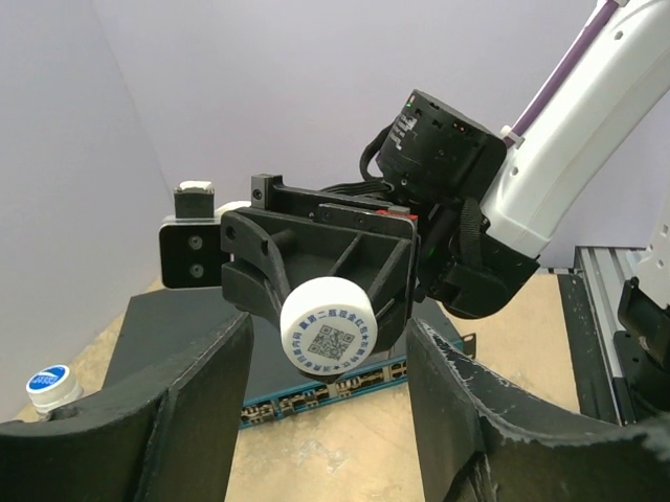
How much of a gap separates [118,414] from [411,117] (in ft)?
0.786

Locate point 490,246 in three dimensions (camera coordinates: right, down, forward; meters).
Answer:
(0.102, -0.003, 0.293)

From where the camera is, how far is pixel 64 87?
0.681 meters

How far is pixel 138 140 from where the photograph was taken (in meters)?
0.821

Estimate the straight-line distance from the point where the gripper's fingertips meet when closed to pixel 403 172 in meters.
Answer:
0.157

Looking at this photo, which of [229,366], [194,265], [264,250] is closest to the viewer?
[229,366]

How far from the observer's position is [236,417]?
5.12 inches

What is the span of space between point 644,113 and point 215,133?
0.667 metres

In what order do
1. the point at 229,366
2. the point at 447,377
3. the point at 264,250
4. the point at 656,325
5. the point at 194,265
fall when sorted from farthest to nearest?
the point at 656,325 > the point at 194,265 > the point at 264,250 > the point at 229,366 > the point at 447,377

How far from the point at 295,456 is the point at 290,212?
0.343 meters

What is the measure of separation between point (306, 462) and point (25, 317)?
44.6 cm

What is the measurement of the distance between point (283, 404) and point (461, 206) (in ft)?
1.115

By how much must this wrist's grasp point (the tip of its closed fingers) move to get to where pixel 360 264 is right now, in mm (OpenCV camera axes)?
(14, -19, 62)

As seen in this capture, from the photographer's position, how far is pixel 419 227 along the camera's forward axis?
0.307 m

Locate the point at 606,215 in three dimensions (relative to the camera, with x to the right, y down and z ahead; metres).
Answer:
(0.410, -0.053, 0.664)

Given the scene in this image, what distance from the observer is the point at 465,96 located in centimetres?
63.3

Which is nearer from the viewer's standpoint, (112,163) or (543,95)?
(543,95)

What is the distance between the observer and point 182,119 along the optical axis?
797 mm

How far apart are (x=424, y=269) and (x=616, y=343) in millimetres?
366

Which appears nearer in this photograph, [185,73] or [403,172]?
[403,172]

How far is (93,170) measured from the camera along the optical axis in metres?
0.733

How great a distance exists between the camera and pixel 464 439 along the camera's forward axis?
7.4 centimetres

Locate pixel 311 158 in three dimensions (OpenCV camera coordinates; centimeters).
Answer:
(-3.9, -15.5, 76.0)

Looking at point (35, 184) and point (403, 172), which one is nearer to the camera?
point (403, 172)

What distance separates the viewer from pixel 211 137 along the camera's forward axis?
31.44 inches

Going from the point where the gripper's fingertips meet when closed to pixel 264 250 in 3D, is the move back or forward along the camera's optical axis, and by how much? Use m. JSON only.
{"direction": "forward", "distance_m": 0.070}

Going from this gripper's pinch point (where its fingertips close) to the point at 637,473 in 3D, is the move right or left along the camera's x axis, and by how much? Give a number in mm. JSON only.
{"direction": "right", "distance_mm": 27}
